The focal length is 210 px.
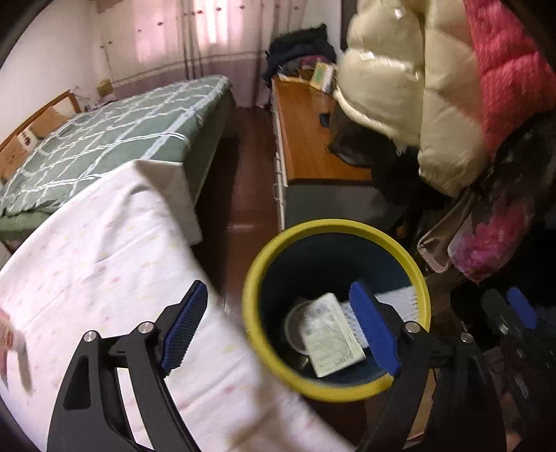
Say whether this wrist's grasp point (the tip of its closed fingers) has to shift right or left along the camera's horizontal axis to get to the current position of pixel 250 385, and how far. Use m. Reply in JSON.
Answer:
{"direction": "left", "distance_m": 0.020}

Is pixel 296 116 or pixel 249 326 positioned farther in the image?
pixel 296 116

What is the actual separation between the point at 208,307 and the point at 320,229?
0.600ft

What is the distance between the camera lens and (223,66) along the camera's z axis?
6.628 ft

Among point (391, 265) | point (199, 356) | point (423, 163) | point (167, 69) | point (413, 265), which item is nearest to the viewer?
point (199, 356)

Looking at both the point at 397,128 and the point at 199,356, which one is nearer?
the point at 199,356

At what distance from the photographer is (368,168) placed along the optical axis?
60.3cm

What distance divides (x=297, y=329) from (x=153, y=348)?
0.923ft

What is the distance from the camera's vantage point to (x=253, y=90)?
2.274 m

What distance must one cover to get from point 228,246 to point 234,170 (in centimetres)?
73.5

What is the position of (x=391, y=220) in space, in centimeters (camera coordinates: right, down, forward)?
(41.8, -2.9, 69.1)

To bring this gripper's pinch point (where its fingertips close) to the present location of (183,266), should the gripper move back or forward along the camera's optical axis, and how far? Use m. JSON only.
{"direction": "forward", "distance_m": 0.067}

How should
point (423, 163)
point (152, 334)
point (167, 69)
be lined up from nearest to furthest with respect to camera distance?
1. point (152, 334)
2. point (423, 163)
3. point (167, 69)

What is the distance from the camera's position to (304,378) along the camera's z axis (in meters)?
0.170

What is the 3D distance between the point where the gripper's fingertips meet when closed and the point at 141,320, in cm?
13.4

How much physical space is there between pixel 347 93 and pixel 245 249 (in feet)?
3.306

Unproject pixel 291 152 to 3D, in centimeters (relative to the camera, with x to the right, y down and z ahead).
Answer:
(5.1, -24.7, 66.0)

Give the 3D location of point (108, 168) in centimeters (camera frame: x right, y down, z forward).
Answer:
(-66.3, -24.1, 62.9)

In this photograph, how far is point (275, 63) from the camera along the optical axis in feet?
5.522

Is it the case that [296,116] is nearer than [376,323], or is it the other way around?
[376,323]

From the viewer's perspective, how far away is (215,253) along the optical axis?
117.3 cm

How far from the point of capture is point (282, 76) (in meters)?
1.504

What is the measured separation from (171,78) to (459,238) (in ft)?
10.275

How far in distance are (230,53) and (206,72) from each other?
15.73 inches

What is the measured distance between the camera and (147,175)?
0.300 meters

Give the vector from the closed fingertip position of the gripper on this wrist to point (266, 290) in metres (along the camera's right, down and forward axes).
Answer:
(-0.012, 0.044, 0.135)

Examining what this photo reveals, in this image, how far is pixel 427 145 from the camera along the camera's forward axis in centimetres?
20.7
